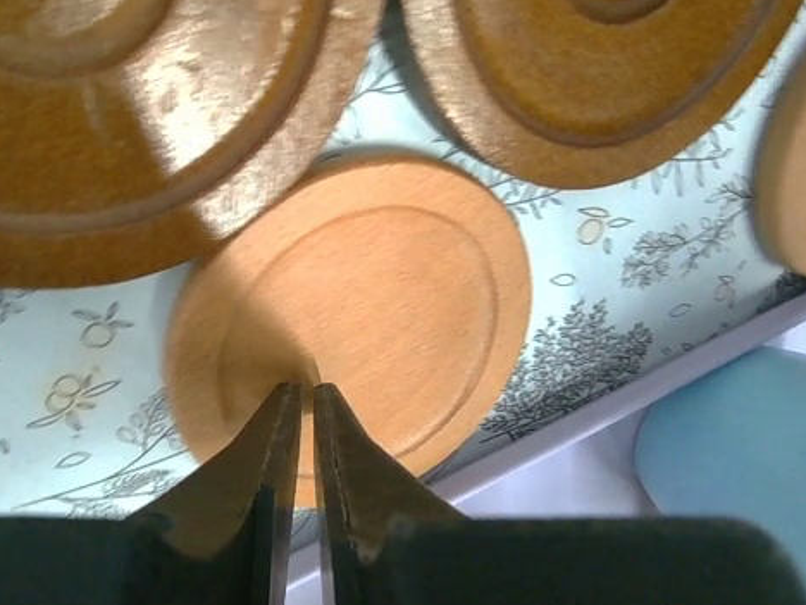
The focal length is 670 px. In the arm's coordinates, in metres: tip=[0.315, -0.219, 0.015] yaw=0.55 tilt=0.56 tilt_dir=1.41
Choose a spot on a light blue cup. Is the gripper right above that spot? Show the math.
Light blue cup: pixel (758, 442)
Spot straight below the gripper: (298, 389)
Gap right in the image ≈ 0.118 m
Gap up in the image ≈ -0.026 m
Image right, in the arm's axes = (cos(yaw), sin(yaw)) = (cos(0.55), sin(0.55)) = (0.853, 0.523)
Image up, in the arm's axes = (-sin(yaw), cos(yaw)) = (-0.523, 0.853)
Move = gap right × image right + gap up × image up = 0.118 × (0.853, 0.523) + (-0.026) × (-0.523, 0.853) = (0.114, 0.040) m
Goal = tip + move = (0.315, -0.219) + (0.114, 0.040) = (0.429, -0.179) m
Distance to move = √(0.114² + 0.040²) = 0.121 m
Lined up (within 0.02 m)? 0.121 ≥ 0.02, so no
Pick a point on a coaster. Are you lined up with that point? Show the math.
Coaster: pixel (379, 283)
Spot straight below the gripper: (298, 389)
Gap right in the image ≈ 0.020 m
Gap up in the image ≈ 0.023 m
Image right, in the arm's axes = (cos(yaw), sin(yaw)) = (cos(0.55), sin(0.55)) = (0.853, 0.523)
Image up, in the arm's axes = (-sin(yaw), cos(yaw)) = (-0.523, 0.853)
Move = gap right × image right + gap up × image up = 0.020 × (0.853, 0.523) + 0.023 × (-0.523, 0.853) = (0.005, 0.030) m
Goal = tip + move = (0.315, -0.219) + (0.005, 0.030) = (0.320, -0.189) m
Distance to move = √(0.005² + 0.030²) = 0.030 m
Lined up (within 0.02 m)? 0.030 ≥ 0.02, so no
